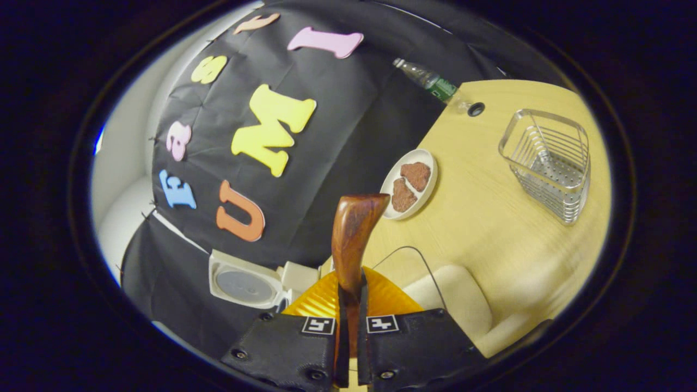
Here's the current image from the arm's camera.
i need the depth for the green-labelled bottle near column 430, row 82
29.3 centimetres
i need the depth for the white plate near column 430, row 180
33.6 centimetres
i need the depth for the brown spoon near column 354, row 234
9.5 centimetres
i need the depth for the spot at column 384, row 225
47.3 centimetres
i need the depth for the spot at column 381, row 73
45.3 centimetres
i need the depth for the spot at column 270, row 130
58.8 centimetres
